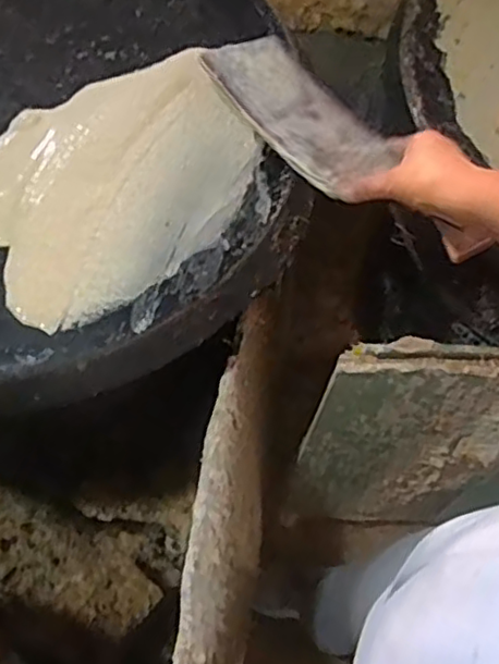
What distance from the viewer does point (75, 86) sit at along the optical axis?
27.13 inches

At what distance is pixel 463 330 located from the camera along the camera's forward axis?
0.857 metres

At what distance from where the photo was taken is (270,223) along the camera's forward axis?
0.652 m

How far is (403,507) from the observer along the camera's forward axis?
1090mm

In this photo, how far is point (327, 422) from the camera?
819 mm

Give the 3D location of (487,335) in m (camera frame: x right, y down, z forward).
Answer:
(0.292, 0.006, 0.826)

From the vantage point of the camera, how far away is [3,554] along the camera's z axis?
115.0cm

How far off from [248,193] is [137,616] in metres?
0.611

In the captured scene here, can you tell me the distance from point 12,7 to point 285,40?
10.83 inches

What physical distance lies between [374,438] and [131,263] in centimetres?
40.3

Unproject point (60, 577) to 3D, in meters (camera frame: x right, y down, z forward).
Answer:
(-0.256, 0.338, 0.953)

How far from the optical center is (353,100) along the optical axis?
50.11 inches

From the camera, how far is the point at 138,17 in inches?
28.82

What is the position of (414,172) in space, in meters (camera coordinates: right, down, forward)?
(0.136, -0.129, 0.560)

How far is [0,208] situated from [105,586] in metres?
0.564

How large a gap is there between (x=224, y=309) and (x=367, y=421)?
27.3 cm

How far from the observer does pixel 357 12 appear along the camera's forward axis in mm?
1129

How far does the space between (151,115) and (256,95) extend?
0.102m
